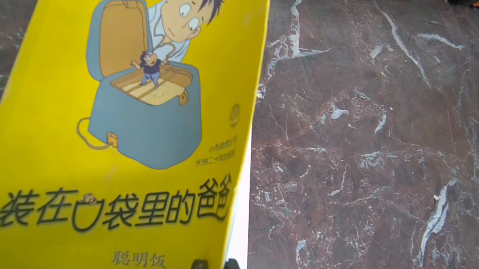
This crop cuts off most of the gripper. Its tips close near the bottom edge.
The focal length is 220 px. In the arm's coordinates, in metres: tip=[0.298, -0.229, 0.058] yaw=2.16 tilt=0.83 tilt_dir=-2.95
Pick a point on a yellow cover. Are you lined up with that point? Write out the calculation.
Yellow cover: at (98, 202)
Where the gripper would land if it went straight down: (183, 251)
Error right in the image ~ -0.050 m
Error up in the image ~ 0.026 m
Image right, in the arm's axes = (cos(yaw), sin(yaw)) = (cos(2.16), sin(2.16)) = (-0.556, 0.831)
Image up, in the arm's axes = (-sin(yaw), cos(yaw)) = (-0.831, -0.556)
Move = error right * image right + error up * image up = -0.050 * (-0.556, 0.831) + 0.026 * (-0.831, -0.556) = (0.006, -0.056) m
Target = tip + move = (0.298, -0.229) + (0.006, -0.056) = (0.304, -0.285) m
Distance to move = sqrt(0.006**2 + (-0.056)**2) = 0.056 m
Lined up (within 0.02 m)? 0.056 >= 0.02, so no
